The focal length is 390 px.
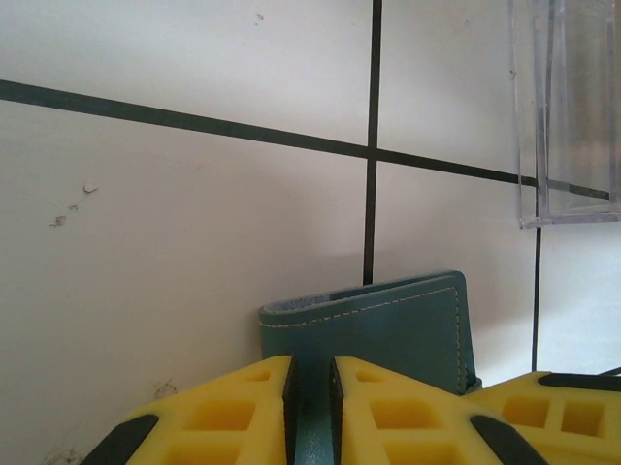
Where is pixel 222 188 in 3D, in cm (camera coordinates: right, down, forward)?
(-2.2, -1.2, 10.0)

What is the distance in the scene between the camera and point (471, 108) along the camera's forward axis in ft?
0.490

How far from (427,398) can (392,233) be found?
0.223 ft

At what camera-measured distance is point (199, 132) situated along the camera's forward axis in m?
0.096

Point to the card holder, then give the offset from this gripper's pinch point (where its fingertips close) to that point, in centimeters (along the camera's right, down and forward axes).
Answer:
(389, 325), offset (2.2, -0.9, 1.5)

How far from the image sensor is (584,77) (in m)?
0.182

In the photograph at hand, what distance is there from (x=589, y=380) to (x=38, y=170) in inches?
5.43

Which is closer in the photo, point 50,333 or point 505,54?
point 50,333

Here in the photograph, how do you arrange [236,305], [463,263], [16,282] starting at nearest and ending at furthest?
[16,282] < [236,305] < [463,263]

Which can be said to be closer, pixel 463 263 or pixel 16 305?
pixel 16 305

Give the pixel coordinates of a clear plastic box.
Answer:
(568, 116)

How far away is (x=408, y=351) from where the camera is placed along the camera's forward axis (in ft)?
0.372

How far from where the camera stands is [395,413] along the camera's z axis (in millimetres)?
71

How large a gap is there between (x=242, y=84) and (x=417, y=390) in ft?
0.278

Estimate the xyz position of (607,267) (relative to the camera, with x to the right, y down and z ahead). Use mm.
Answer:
(166, 18, 211)

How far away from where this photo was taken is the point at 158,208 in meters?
0.092

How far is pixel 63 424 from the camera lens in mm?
83

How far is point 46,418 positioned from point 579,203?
22.6 centimetres

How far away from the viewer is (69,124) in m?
0.082
